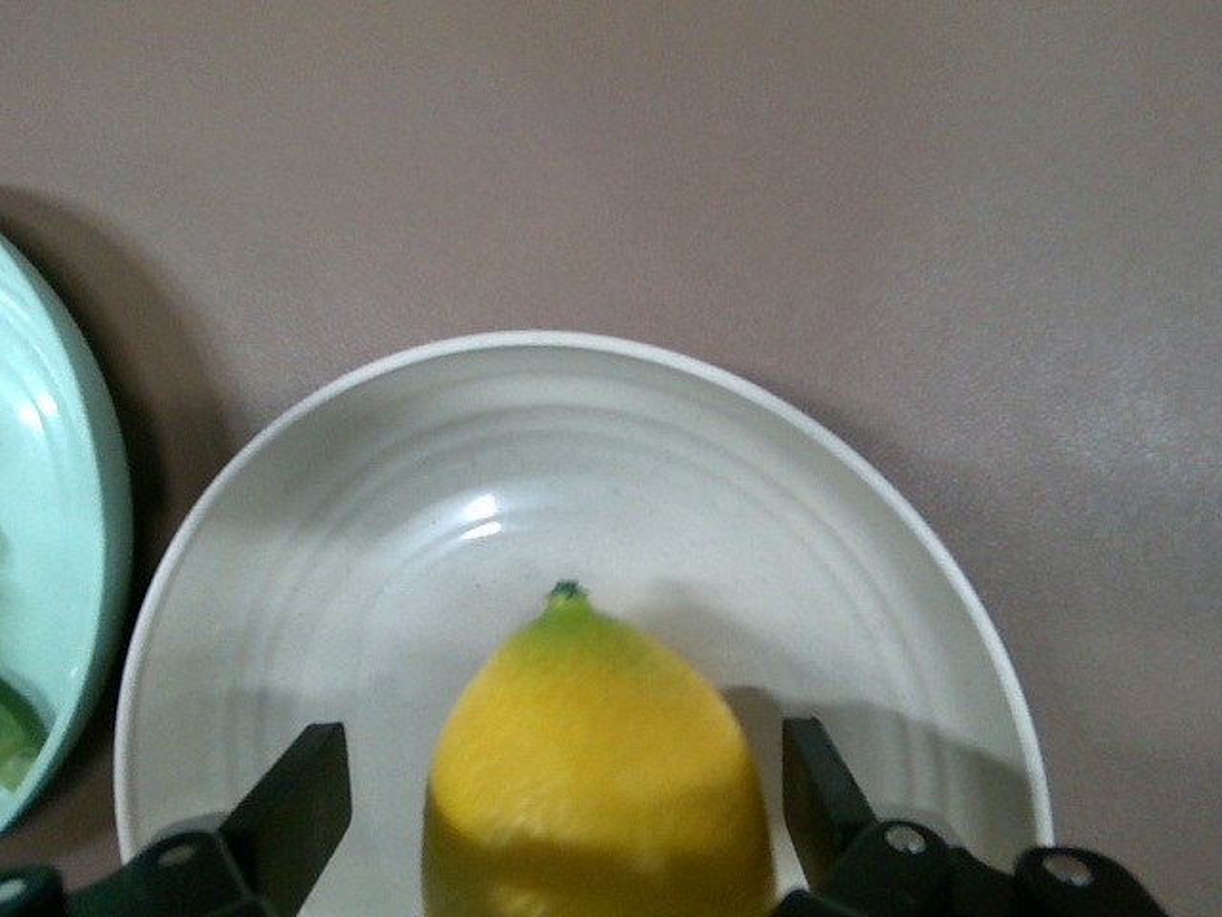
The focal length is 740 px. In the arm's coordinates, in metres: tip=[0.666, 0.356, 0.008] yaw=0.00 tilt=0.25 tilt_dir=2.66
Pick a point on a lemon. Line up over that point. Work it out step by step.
Lemon: at (596, 784)
Where the gripper would land: (567, 730)
Gap right in the picture ≈ 0.018 m
Gap up in the picture ≈ 0.009 m (as if seen from straight overhead; perspective puts the point's pixel below the landing spot)
Picture right, in the arm's axes = (cos(yaw), sin(yaw)) = (cos(0.00), sin(0.00)) = (1.000, 0.000)
Picture up, in the arm's axes = (-sin(yaw), cos(yaw)) = (0.000, 1.000)
Move = gap right × picture right + gap up × picture up = 0.018 × (1.000, 0.000) + 0.009 × (0.000, 1.000) = (0.018, 0.009) m
Goal = tip + move = (0.666, 0.356) + (0.018, 0.009) = (0.684, 0.365) m
Distance to move = √(0.018² + 0.009²) = 0.02012 m
Lined up before moving (within 0.02 m)? 0.02012 ≥ 0.02, so no
